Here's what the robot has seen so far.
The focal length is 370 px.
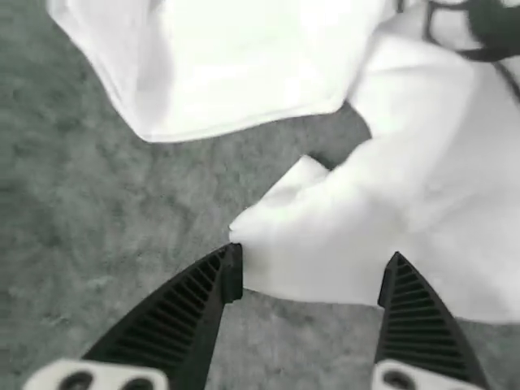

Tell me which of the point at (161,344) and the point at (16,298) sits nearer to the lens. point at (161,344)
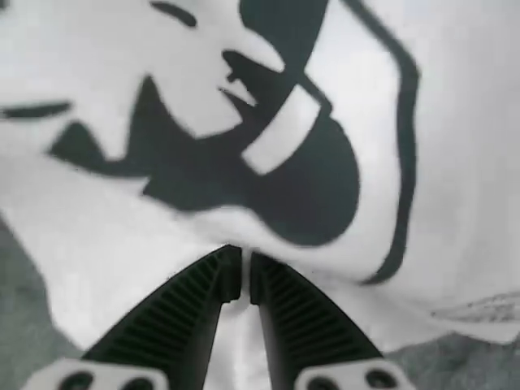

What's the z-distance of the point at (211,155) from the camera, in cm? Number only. 13.4
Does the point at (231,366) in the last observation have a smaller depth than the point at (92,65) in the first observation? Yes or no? no
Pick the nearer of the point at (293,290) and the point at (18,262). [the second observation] point at (293,290)
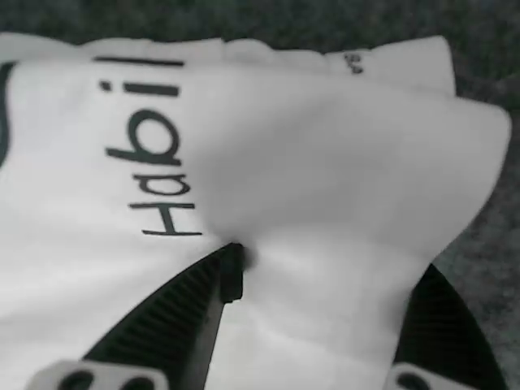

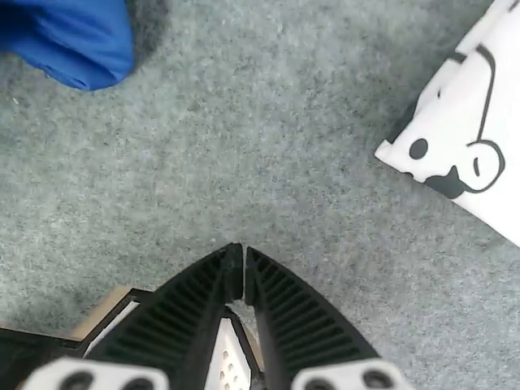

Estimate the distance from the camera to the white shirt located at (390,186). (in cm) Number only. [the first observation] 14.2
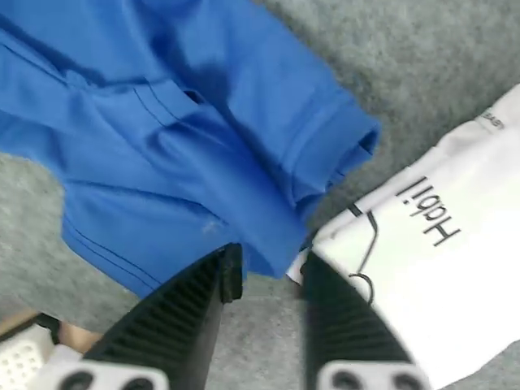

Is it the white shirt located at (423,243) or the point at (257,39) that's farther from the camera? white shirt located at (423,243)
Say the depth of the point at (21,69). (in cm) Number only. 19.1
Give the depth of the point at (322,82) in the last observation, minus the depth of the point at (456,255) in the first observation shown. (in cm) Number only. 3.0
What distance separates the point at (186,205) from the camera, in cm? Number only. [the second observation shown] 14.1
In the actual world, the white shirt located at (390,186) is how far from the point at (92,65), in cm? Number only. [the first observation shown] 12.0
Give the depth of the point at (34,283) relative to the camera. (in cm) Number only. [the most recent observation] 24.5
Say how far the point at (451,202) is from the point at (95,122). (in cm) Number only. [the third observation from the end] 11.0
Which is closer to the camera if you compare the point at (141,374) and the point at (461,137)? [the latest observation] point at (141,374)
